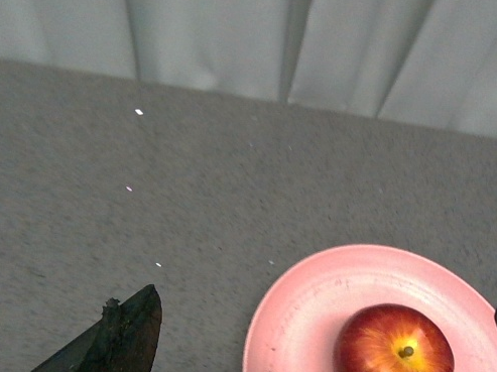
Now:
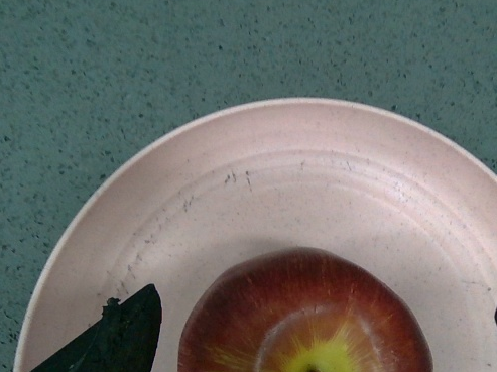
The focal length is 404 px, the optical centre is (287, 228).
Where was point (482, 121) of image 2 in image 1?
[471, 272]
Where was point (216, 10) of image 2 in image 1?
[325, 199]
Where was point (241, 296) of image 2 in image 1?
[373, 313]
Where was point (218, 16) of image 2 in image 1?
[326, 202]
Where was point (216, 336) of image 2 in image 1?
[365, 326]
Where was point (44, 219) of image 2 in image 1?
[238, 291]
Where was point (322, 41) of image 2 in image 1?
[381, 221]
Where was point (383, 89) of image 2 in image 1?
[415, 249]
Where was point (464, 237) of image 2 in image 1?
[465, 329]
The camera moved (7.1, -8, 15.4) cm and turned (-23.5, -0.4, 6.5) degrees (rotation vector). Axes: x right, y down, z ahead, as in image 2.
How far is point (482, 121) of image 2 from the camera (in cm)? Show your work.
Match in image 1: (471, 272)
Lens distortion: small
Without the rotation = (471, 272) rotated by (23.5, 0.4, -6.5) degrees = (478, 79)
Shift in y = 79 − 121 = -42 px
Pixels from centre = 79 − 228 = -149 px
Depth = (focal length × move down − pixels from centre × move ahead) ÷ shift = (404 × (-8) − (-149) × 15.4) ÷ (-42) = (-3232 − (-2294.6)) ÷ (-42) = -937.4 ÷ (-42) = 22.3 cm
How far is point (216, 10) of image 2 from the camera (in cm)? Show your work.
Match in image 1: (325, 199)
Lens distortion: small
Without the rotation = (325, 199) rotated by (23.5, 0.4, -6.5) degrees = (319, 12)
Shift in x = 319 − 216 = 103 px
Pixels from centre = 319 − 287 = 32 px
Depth = (focal length × move right − pixels from centre × move ahead) ÷ shift = (404 × 7.1 − 32 × 15.4) ÷ 103 = (2868.4 − 492.8) ÷ 103 = 2375.6 ÷ 103 = 23.1 cm
